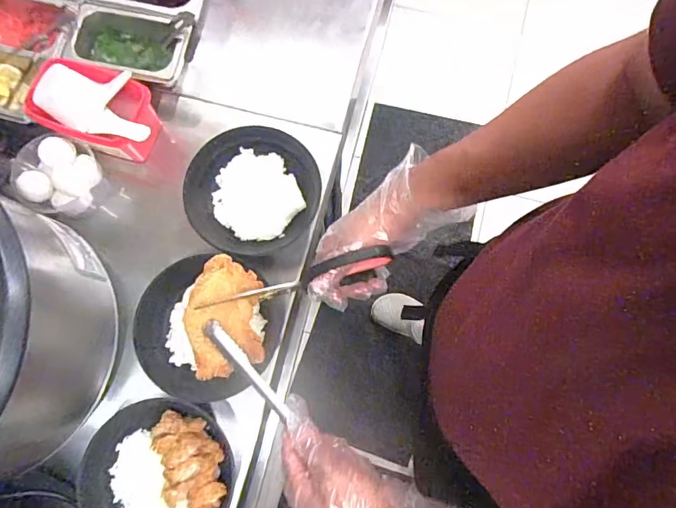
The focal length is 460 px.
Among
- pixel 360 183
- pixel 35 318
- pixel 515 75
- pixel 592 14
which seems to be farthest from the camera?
pixel 515 75

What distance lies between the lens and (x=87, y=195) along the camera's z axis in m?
0.67

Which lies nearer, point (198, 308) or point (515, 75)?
point (198, 308)

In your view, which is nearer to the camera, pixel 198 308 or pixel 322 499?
pixel 322 499

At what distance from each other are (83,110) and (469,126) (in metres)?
1.35

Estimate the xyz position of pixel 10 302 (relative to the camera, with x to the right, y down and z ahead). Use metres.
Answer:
(-0.340, 0.050, 0.482)

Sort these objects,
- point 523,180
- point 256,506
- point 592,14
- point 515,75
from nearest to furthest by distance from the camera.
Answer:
point 523,180 < point 256,506 < point 592,14 < point 515,75

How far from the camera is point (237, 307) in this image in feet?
1.61

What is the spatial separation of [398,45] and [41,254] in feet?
6.72

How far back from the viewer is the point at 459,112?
2.41m

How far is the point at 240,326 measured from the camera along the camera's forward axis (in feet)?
1.59

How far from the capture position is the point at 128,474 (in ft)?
1.92

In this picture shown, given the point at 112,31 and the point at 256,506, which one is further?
the point at 256,506

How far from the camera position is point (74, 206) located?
0.67 m

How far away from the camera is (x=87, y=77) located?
26.40 inches

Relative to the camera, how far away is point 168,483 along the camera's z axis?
1.828 feet

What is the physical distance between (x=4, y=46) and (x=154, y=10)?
23.8 cm

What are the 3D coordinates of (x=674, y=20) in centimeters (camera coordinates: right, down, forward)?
(22.9, -15.9, 31.6)

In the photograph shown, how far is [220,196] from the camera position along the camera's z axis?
670mm

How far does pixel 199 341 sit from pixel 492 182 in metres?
0.34

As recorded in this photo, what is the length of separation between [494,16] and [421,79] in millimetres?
431

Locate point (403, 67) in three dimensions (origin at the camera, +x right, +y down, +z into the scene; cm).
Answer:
(32.6, -92.8, 231.4)

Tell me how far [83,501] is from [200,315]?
0.968ft
